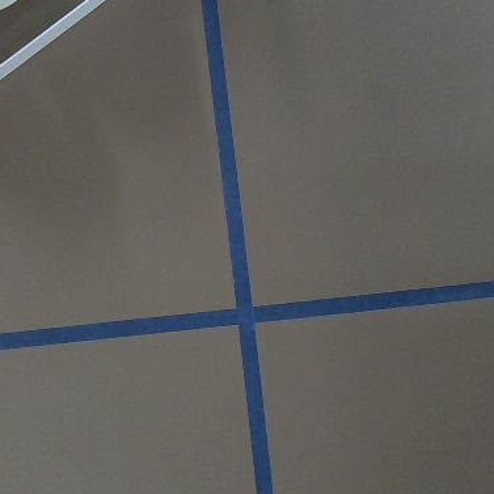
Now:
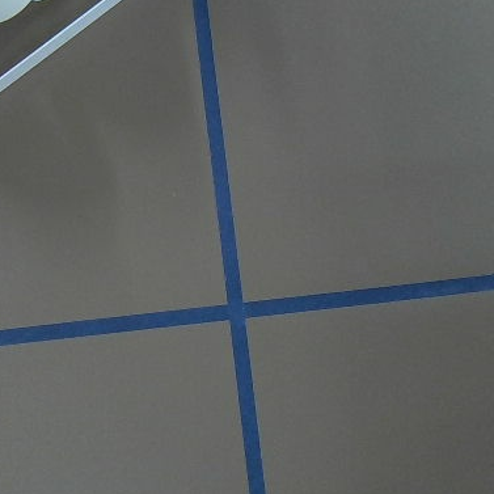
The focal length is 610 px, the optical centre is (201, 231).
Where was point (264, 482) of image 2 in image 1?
[272, 493]
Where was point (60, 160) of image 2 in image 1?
[61, 156]
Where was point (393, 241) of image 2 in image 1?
[409, 243]
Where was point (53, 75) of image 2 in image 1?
[52, 65]
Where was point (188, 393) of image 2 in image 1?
[194, 401]
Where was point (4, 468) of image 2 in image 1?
[3, 477]
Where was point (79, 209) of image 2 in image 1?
[80, 207]
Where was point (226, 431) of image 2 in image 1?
[233, 440]
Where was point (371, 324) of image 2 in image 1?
[385, 329]
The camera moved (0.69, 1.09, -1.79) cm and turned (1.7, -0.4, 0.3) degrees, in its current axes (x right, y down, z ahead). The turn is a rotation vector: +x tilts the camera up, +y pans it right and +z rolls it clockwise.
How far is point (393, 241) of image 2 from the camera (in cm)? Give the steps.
Same point in image 1: (409, 243)
Lens distortion: small
With the camera's turn undone = (409, 243) rotated by (-1.7, 0.4, -0.3) degrees = (414, 260)
Parallax in x = 414 - 393 = 21 px
Pixels from centre = 414 - 201 = 213 px
Depth = (focal length * move right - pixels from centre * move ahead) / parallax = (610 * 0.69 - 213 * (-1.79)) / 21 = (420.9 - (-381.27)) / 21 = 802.17 / 21 = 38.2 cm
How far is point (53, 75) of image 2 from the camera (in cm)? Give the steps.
Same point in image 1: (52, 65)
Lens distortion: small
With the camera's turn undone = (52, 65) rotated by (-1.7, 0.4, -0.3) degrees = (57, 85)
Parallax in y = 85 - 75 = 10 px
Pixels from centre = 85 - 231 = -146 px
Depth = (focal length * move down - pixels from centre * move ahead) / parallax = (610 * 1.09 - (-146) * (-1.79)) / 10 = (664.9 - 261.34) / 10 = 403.56 / 10 = 40.4 cm
